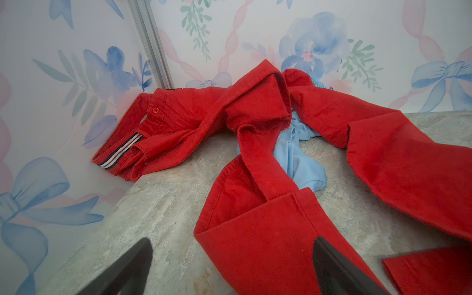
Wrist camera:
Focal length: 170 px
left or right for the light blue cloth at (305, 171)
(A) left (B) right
B
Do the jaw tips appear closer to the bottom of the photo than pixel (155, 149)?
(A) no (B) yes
B
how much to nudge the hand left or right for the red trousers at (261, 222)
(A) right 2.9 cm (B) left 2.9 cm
A
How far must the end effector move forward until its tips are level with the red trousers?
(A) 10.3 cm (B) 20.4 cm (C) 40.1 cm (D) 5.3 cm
D
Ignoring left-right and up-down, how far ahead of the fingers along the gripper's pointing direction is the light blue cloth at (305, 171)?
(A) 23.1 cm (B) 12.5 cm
B
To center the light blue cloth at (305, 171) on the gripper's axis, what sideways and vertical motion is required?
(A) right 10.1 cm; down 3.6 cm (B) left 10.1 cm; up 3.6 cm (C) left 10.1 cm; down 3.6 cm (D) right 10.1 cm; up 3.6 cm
A
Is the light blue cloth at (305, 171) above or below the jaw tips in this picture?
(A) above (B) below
A
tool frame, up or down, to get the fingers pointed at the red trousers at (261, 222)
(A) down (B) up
A
